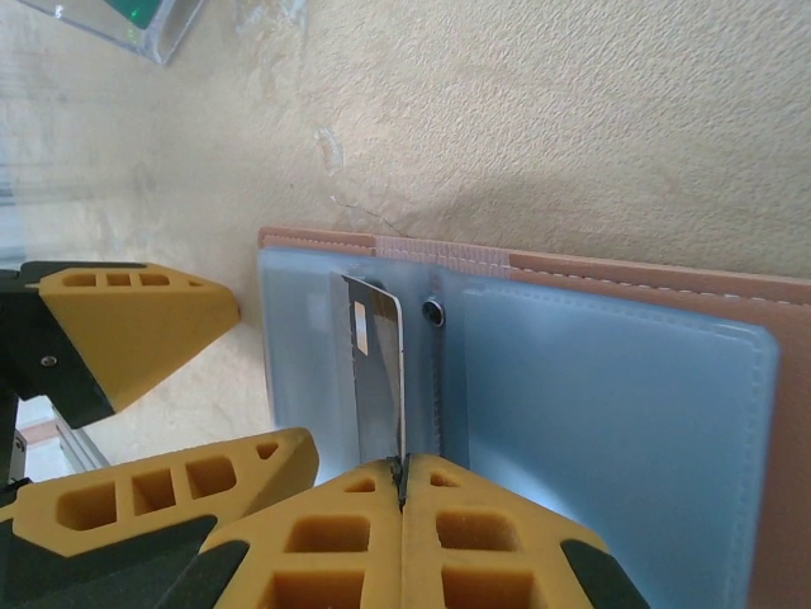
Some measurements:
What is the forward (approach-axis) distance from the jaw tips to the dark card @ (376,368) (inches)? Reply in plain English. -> The axial distance from the jaws to the dark card @ (376,368) is 1.4 in.
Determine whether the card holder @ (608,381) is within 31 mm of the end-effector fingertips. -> no
